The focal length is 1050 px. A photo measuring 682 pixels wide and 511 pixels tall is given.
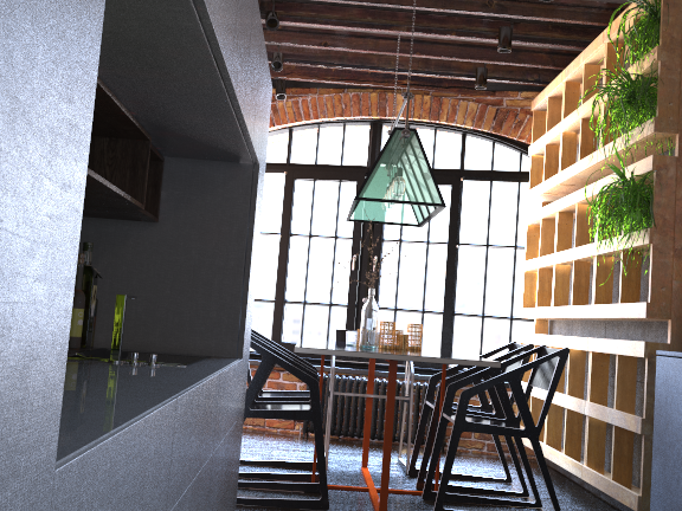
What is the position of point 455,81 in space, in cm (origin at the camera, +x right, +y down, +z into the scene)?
(85, -130, 774)

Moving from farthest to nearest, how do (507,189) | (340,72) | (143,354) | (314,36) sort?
(507,189) → (340,72) → (314,36) → (143,354)

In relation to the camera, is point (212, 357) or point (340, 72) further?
point (340, 72)

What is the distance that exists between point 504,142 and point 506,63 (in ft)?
3.45

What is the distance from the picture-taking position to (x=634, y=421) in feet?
15.3

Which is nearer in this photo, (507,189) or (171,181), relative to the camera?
(171,181)

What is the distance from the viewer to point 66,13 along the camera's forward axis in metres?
0.93

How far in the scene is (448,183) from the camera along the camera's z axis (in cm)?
786

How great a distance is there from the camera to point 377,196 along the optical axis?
205 inches

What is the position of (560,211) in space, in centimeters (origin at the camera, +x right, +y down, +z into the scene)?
(136, -27, 645)

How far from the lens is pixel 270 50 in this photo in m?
7.23

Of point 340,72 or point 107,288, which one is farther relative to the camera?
point 340,72

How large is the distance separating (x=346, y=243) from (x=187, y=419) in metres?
43.0

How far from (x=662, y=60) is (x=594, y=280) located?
133 centimetres

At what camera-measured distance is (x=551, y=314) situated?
252 inches

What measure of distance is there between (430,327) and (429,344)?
75cm

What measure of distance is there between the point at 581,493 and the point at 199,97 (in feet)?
13.3

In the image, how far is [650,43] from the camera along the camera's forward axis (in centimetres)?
481

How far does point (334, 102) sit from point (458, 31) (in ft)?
6.42

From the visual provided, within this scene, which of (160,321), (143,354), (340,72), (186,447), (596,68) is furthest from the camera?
(340,72)

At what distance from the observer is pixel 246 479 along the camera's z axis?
18.4 ft

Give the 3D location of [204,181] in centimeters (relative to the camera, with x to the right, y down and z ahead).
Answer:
(-51, -28, 390)

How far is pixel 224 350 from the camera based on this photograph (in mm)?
3865
